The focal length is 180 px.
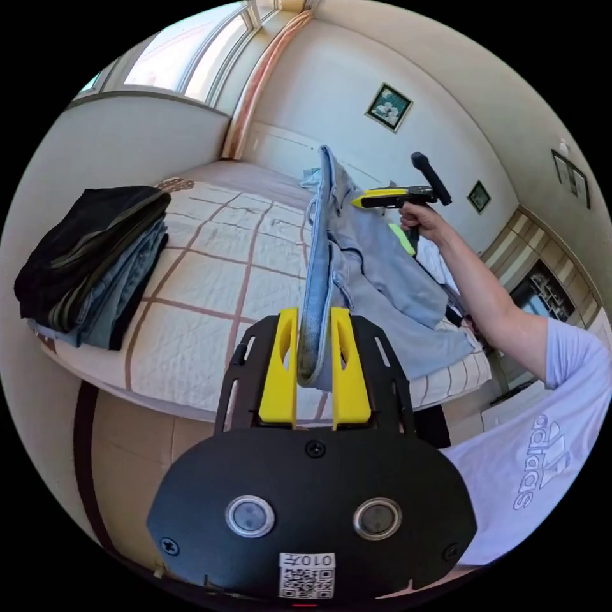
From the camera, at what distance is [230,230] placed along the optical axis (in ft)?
1.971

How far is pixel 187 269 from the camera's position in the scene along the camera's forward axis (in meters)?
0.411

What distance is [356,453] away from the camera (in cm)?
4.4

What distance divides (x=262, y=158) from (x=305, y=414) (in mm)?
2598

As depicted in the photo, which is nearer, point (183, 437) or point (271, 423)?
point (271, 423)

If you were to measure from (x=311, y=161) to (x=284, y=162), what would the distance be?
1.163ft

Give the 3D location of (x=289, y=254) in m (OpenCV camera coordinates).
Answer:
(-0.068, -0.214, 0.644)

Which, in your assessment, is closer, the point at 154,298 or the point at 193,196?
the point at 154,298

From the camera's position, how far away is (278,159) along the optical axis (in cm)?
174.2

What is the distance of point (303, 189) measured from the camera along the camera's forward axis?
1587mm

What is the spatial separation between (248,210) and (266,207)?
0.502 ft

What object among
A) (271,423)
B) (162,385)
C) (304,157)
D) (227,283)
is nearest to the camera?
(271,423)

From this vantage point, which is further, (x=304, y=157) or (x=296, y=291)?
(x=304, y=157)

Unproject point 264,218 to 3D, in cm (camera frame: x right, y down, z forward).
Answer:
(-20.5, -44.2, 76.8)

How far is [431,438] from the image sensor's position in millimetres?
533

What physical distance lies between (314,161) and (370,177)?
0.834 meters

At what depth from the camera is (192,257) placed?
445 millimetres

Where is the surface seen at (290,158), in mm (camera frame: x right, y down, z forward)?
(-215, -1950, 1762)

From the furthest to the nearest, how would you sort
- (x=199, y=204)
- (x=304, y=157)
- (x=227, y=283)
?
(x=304, y=157) → (x=199, y=204) → (x=227, y=283)

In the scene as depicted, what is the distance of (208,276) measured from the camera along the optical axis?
426mm

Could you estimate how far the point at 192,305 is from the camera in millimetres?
350

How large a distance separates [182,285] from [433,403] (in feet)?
3.178
